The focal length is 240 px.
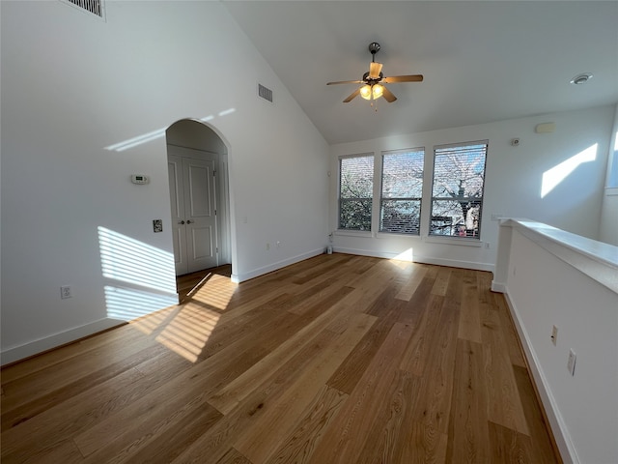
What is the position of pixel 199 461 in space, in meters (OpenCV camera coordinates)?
(-0.53, 1.12, 1.15)

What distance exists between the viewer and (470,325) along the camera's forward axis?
245cm

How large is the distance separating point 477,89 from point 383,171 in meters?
2.07

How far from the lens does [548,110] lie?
369 centimetres

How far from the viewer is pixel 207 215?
15.0 ft

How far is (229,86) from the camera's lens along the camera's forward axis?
3334mm

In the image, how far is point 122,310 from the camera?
2.46 meters

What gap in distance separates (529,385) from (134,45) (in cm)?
449

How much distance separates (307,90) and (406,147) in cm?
229

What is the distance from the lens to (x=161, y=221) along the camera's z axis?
8.95 ft

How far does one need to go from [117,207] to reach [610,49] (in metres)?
5.63

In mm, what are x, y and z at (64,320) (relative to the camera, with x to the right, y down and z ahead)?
(-2173, 784, 2100)

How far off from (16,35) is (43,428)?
2706 mm

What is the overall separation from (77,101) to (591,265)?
362 centimetres

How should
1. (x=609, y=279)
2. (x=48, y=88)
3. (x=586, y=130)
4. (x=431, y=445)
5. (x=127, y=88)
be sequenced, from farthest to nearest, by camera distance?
1. (x=586, y=130)
2. (x=127, y=88)
3. (x=48, y=88)
4. (x=431, y=445)
5. (x=609, y=279)

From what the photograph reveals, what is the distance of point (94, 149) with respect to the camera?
85.9 inches

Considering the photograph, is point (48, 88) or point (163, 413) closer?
point (163, 413)

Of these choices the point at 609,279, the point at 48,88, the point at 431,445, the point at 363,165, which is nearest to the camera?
the point at 609,279

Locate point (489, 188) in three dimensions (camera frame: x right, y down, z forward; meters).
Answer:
(3.22, -0.79, 4.23)

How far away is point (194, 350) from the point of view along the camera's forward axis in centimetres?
204

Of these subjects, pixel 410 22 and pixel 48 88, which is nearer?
pixel 48 88

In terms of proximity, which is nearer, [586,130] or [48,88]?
[48,88]

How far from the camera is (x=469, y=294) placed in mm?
3275
